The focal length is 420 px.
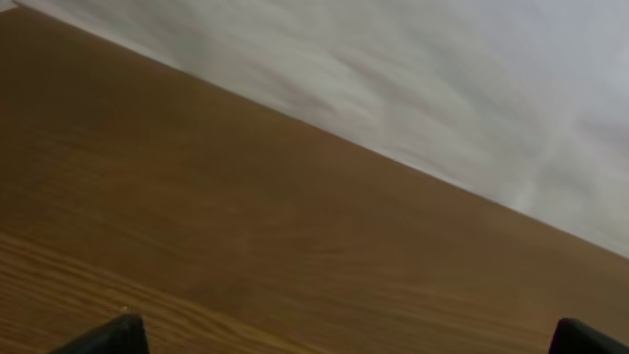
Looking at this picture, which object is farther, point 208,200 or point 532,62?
point 532,62

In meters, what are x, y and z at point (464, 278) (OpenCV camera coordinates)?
(0.163, 0.110, 0.440)

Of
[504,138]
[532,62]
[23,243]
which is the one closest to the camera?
[23,243]

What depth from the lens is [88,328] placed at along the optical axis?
26.3 cm

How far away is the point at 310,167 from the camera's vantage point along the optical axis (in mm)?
530

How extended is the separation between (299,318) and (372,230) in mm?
165

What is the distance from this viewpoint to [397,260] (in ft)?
1.402

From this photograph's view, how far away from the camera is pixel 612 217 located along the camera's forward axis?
0.623 m

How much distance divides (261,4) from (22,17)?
0.330 m

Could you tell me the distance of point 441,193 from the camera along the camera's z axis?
1.986 ft

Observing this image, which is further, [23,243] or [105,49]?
[105,49]

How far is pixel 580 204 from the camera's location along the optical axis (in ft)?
2.044

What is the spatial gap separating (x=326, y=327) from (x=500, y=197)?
437 mm

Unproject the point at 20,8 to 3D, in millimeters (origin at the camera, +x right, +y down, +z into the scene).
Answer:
(-417, -239, 627)

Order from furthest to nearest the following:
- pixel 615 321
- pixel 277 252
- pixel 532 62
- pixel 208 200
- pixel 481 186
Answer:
pixel 481 186
pixel 532 62
pixel 615 321
pixel 208 200
pixel 277 252

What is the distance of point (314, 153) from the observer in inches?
22.43

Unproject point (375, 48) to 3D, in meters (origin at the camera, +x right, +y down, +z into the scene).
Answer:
(0.084, -0.176, 0.575)

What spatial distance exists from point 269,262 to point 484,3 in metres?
0.425

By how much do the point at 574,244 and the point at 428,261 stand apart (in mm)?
327

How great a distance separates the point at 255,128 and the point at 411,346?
348mm

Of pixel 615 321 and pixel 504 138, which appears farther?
pixel 504 138

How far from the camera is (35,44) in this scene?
1.809ft

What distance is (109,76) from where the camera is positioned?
21.59 inches
